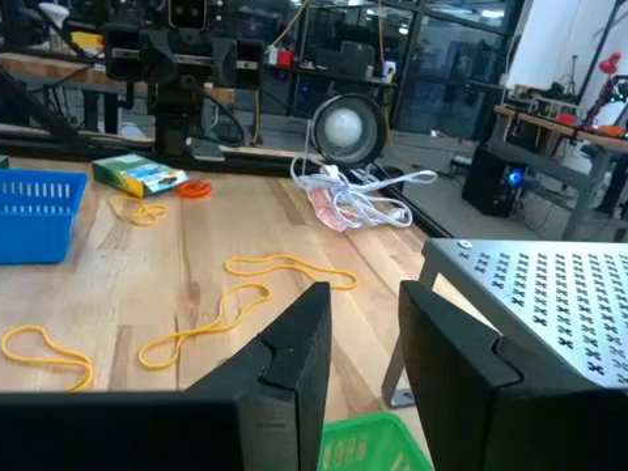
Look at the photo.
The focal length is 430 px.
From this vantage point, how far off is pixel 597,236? Approximately 330.2 centimeters.
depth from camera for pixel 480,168 Approximately 353.4 centimeters.
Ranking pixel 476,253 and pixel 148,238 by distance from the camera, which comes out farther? Pixel 148,238.
